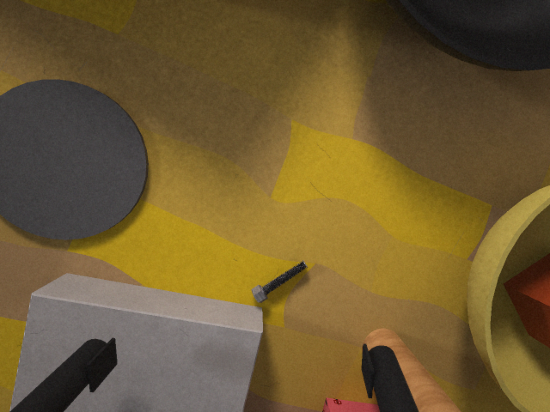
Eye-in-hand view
0.4 m: is the coaster at pixel column 59, row 159 farther than that from the camera? Answer yes or no.
No.
0.1 m: is the spot at pixel column 242, row 164 farther than that from the camera? Answer yes or no.
Yes.
0.11 m: is the cylinder at pixel column 413, row 373 farther than that from the camera? Answer yes or no.
Yes.
0.11 m: is the bolt at pixel column 276, row 282 farther than that from the camera? Answer yes or no.
Yes.
0.28 m: is the box at pixel column 153, row 346 farther than that from the camera? Answer yes or no.
No.
